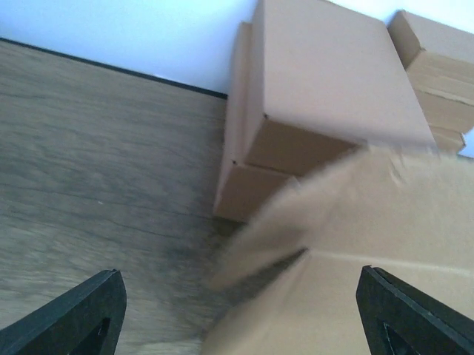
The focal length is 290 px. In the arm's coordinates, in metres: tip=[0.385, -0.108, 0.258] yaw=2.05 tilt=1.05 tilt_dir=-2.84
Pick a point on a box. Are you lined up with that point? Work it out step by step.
Box: pixel (329, 88)
Where the gripper would land, going straight down: (172, 345)
Gap right in the picture: about 0.108 m
Gap up in the picture: about 0.205 m
Picture right, in the arm's axes = (cos(yaw), sin(yaw)) = (cos(2.05), sin(2.05)) = (-0.461, 0.887)
Picture up, in the arm's axes = (-sin(yaw), cos(yaw)) = (-0.887, -0.461)
Move = gap right * picture right + gap up * picture up = 0.108 * (-0.461, 0.887) + 0.205 * (-0.887, -0.461) = (-0.232, 0.001) m
New position = tip + move = (0.385, -0.108) + (-0.232, 0.001) = (0.153, -0.107) m
Distance to move = sqrt((-0.232)^2 + 0.001^2) = 0.232 m
Lined up (within 0.02 m)? 0.232 >= 0.02, so no
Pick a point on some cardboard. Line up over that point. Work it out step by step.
Cardboard: pixel (435, 51)
Where the gripper would land, going straight down: (172, 345)
Gap right in the picture: about 0.261 m
Gap up in the picture: about 0.304 m
Picture right, in the arm's axes = (cos(yaw), sin(yaw)) = (cos(2.05), sin(2.05)) = (-0.461, 0.887)
Picture up, in the arm's axes = (-sin(yaw), cos(yaw)) = (-0.887, -0.461)
Move = gap right * picture right + gap up * picture up = 0.261 * (-0.461, 0.887) + 0.304 * (-0.887, -0.461) = (-0.390, 0.091) m
New position = tip + move = (0.385, -0.108) + (-0.390, 0.091) = (-0.005, -0.017) m
Distance to move = sqrt((-0.390)^2 + 0.091^2) = 0.400 m
Lined up before moving (within 0.02 m)? 0.400 >= 0.02, so no
